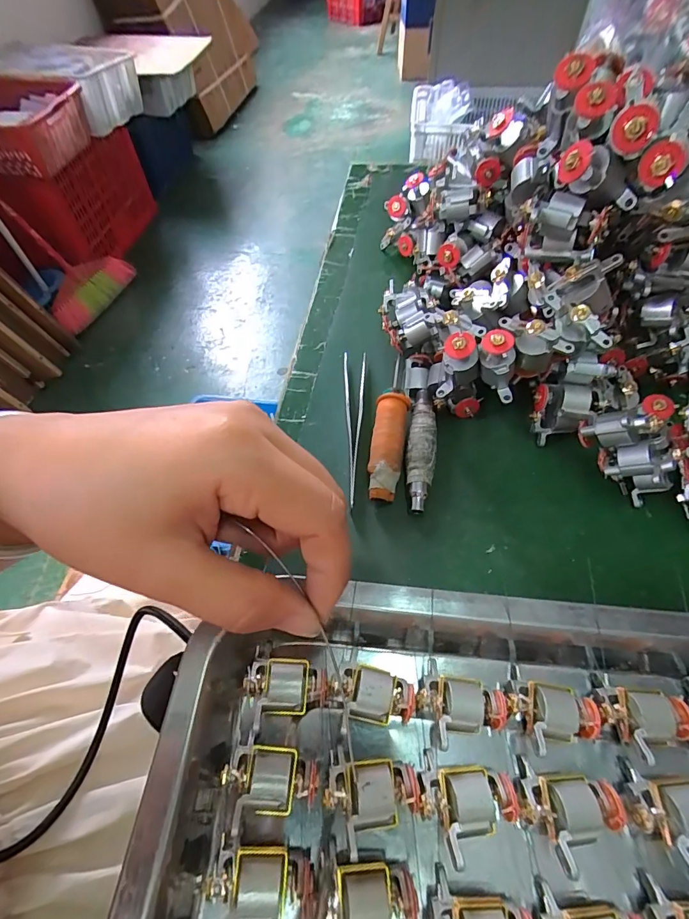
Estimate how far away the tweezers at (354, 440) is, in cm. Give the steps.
Edges: (345, 352), (351, 508)
Real span across the line of sight: about 9.0 cm
Apparent span = sqrt((351 - 345)^2 + (508 - 352)^2) = 156 px
Focal length: about 430 px
Distance from the camera = focal length * real span / apparent span = 430 * 9.0 / 156 = 24.8 cm
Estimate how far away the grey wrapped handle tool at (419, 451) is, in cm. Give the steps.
Edges: (426, 391), (412, 513)
Real span across the line of sight: about 6.7 cm
Apparent span = sqrt((426 - 412)^2 + (513 - 391)^2) = 123 px
Distance from the camera = focal length * real span / apparent span = 430 * 6.7 / 123 = 23.4 cm
